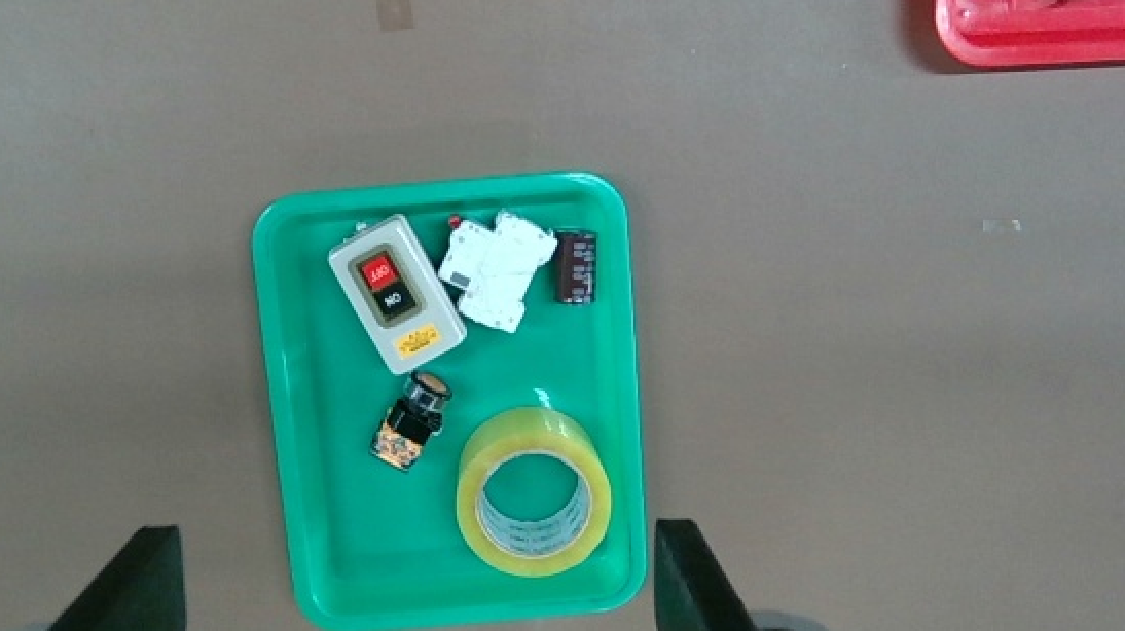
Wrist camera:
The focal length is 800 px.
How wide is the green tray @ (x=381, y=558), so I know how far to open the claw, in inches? 10.3 inches
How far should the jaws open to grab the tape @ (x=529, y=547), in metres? 0.107 metres
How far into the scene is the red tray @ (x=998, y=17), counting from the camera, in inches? 22.5 inches
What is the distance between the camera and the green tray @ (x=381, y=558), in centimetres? 61.8 centimetres
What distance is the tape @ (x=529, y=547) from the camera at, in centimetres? 57.8 centimetres
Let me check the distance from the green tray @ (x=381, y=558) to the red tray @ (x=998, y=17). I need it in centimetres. 61.1 centimetres
